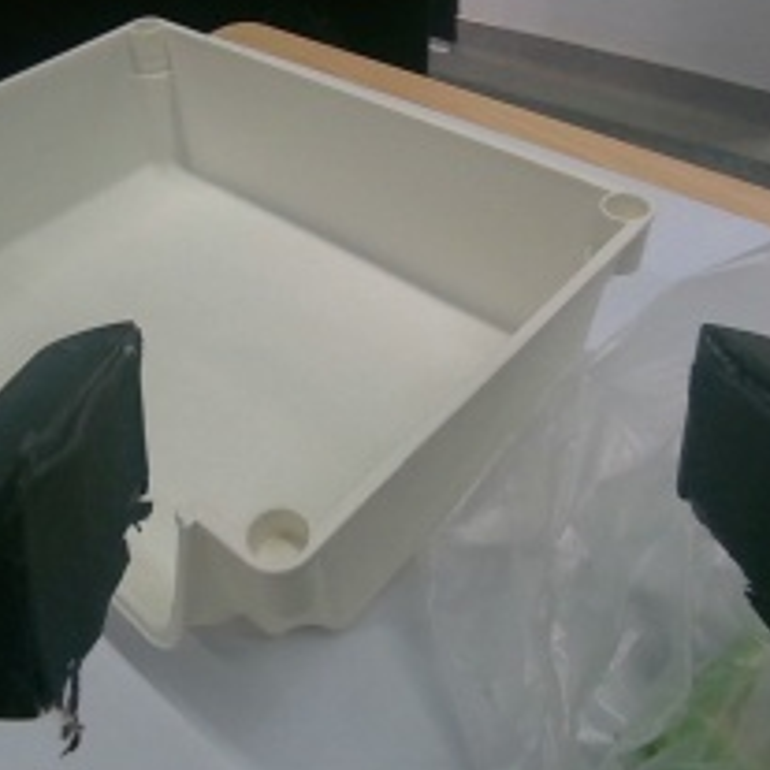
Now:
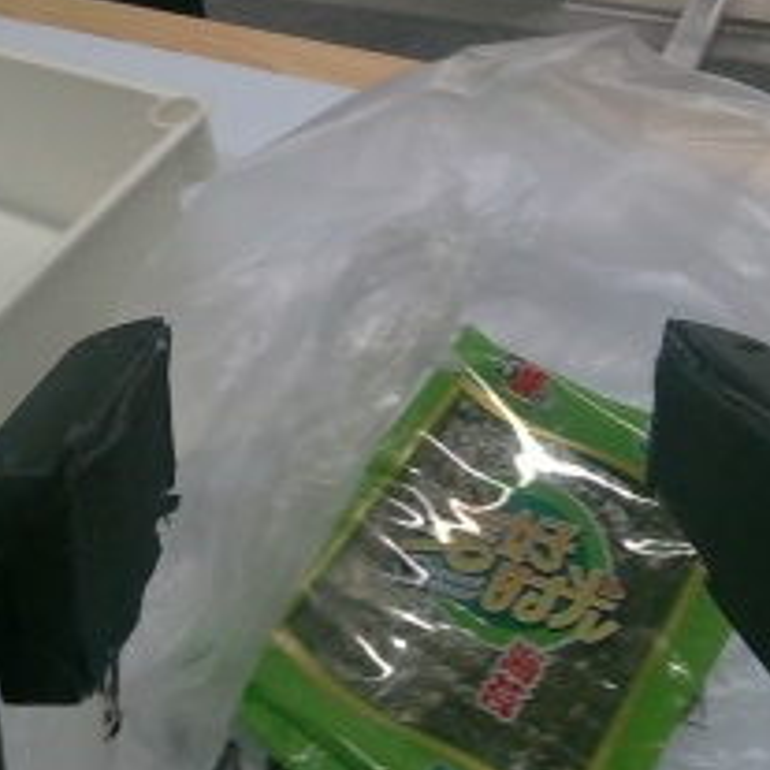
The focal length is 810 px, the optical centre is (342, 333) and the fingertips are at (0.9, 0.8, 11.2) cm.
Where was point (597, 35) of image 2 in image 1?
out of view
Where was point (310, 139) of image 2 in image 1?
out of view
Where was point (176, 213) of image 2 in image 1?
[600, 301]
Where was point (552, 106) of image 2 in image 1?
out of view
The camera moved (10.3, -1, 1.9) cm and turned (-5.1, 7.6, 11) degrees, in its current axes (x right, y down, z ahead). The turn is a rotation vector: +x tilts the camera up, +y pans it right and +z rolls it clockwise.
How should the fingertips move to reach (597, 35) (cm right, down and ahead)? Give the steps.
In image 1: out of view, so can't triangulate
Depth ~ 25.1 cm
Right of the camera = (x - centre x) * depth / focal length = (597 - 342) * 25.1 / 810 = 7.9 cm
Down from the camera = (y - centre y) * depth / focal length = (35 - 333) * 25.1 / 810 = -9.2 cm
From the fingertips = (right, down, depth) - fingertips = (7.9, -9.2, 25.1) - (0.9, 0.8, 11.2) = (7.0, -10.0, 13.9) cm
Would closing now pinch that exact spot? no
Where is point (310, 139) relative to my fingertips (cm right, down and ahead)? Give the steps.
In image 1: out of view, so can't triangulate
Depth ~ 24.4 cm
Right of the camera = (x - centre x) * depth / focal length = (310 - 342) * 24.4 / 810 = -1.0 cm
Down from the camera = (y - centre y) * depth / focal length = (139 - 333) * 24.4 / 810 = -5.8 cm
From the fingertips = (right, down, depth) - fingertips = (-1.0, -5.8, 24.4) - (0.9, 0.8, 11.2) = (-1.9, -6.6, 13.2) cm
Would closing now pinch that exact spot? no
